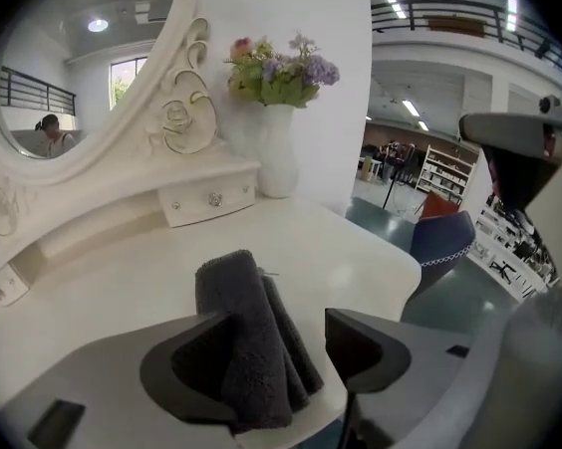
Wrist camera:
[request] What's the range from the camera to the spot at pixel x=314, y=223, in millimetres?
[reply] 268 mm from the camera.
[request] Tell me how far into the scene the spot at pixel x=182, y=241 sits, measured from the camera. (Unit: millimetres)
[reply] The depth is 207 mm.
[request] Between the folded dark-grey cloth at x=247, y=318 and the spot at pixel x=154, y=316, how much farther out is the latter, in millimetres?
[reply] Depth difference is 28 mm.
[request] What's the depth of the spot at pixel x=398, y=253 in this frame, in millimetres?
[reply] It's 204 mm away.
